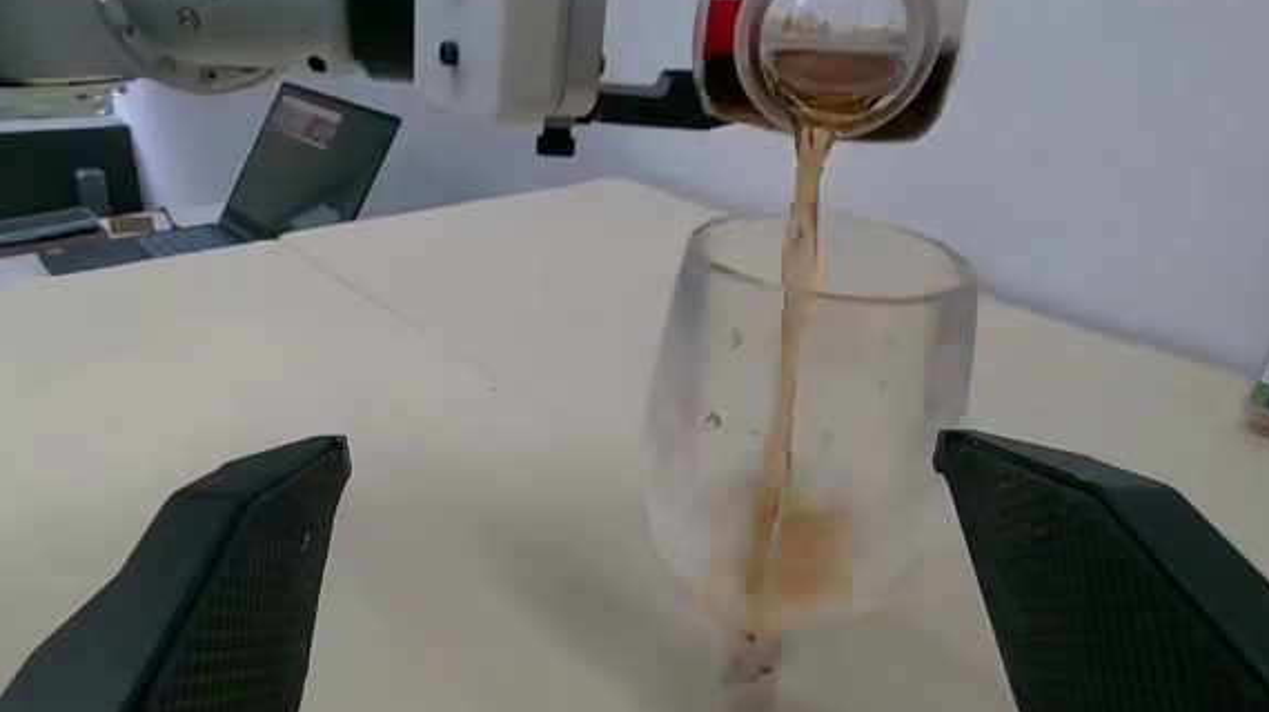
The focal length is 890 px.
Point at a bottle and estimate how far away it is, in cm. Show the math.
Position in the image: (827, 18)
Opposite edges: (699, 9), (961, 45)
Span in the image = sqrt((961 - 699)**2 + (45 - 9)**2) = 264 px
Actual span ~ 5.5 cm
Depth = focal length * actual span / span in the image = 890 * 5.5 / 264 = 18.5 cm
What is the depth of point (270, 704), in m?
0.075
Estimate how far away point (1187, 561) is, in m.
0.068
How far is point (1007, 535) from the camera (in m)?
0.089
